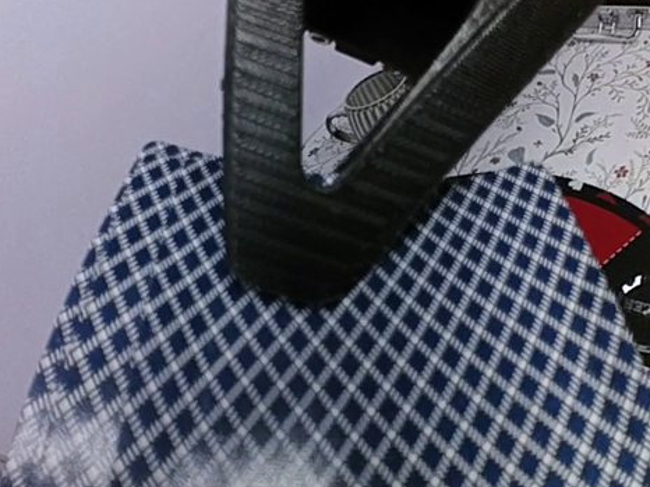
What is the direct line distance between the spot at pixel (166, 431) and the spot at pixel (423, 172), in centimetres?
Answer:
4.3 cm
Measured from the camera, is the spot at pixel (423, 172) farther than the spot at pixel (617, 205)?
Answer:
No
Depth comparison between the spot at pixel (21, 63) and the spot at pixel (498, 198): which is farther?
Answer:
The spot at pixel (21, 63)
Work out how far the spot at pixel (102, 328) is from the camera's viewpoint. In centimetres, please.
Answer:
5.1 cm
Can you estimate how far the spot at pixel (498, 198) is from the spot at pixel (102, 328), in centimetres?
Answer:
5.6 cm
